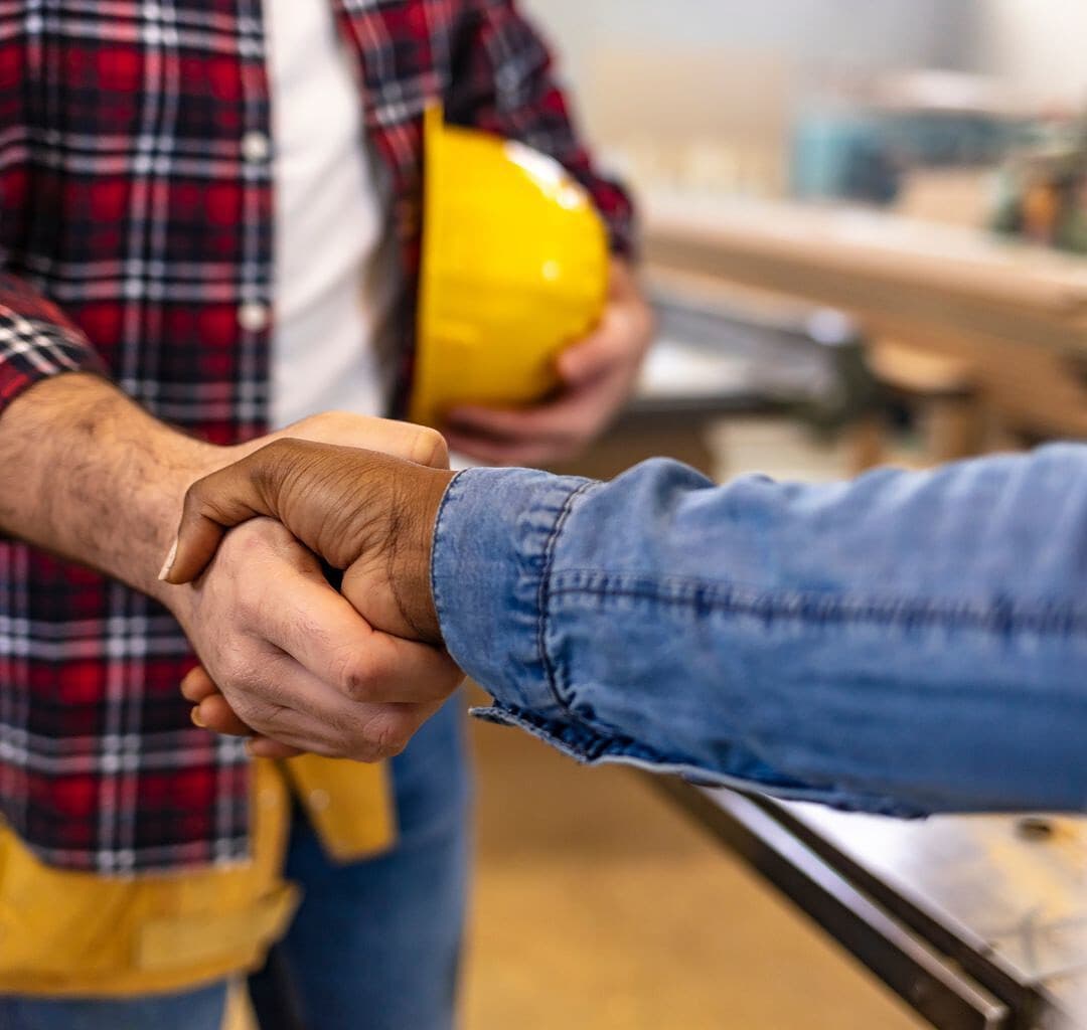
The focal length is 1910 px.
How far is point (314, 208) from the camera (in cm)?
108.9
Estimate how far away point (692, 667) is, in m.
0.69
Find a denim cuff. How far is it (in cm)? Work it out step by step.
Pixel: (500, 577)
Edges: (500, 469), (502, 703)
Size in pixels = sqrt((502 - 500)^2 + (703 - 469)^2) = 234 px
Physical size: about 9.2 cm
Depth = focal length * physical size / size in pixels = 1910 * 9.2 / 234 = 75.1 cm
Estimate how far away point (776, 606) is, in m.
0.67
